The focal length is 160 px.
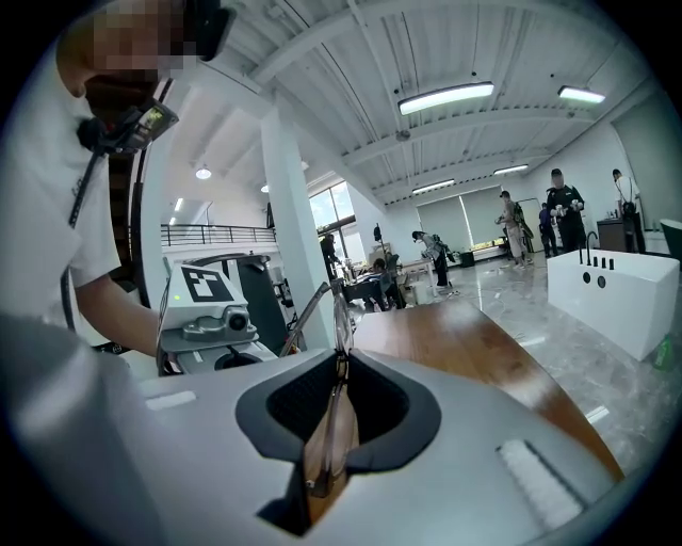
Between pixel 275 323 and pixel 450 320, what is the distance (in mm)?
1191

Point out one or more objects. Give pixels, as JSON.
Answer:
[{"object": "brownish temple", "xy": [328, 442]}]

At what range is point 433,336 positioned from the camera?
0.53m

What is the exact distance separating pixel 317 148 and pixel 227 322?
2.41m

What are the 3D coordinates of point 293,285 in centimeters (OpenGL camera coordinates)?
(-36.4, -11.1, -116.5)

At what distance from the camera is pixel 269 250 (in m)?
7.54

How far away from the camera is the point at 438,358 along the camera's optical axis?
40.7 cm

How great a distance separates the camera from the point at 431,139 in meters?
2.22

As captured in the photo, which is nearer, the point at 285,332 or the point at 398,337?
the point at 398,337

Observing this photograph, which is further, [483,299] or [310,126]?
[483,299]

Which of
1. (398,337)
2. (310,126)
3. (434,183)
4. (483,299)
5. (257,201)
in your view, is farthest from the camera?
(257,201)

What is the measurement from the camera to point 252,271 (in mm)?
1150

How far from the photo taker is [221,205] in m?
5.28

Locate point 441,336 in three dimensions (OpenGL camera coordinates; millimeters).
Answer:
(363, -242, -512)

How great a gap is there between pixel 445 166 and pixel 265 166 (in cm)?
415.5

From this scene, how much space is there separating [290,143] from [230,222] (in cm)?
631.4

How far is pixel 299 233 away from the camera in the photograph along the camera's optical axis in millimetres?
1069

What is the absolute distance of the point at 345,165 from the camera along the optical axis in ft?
8.24
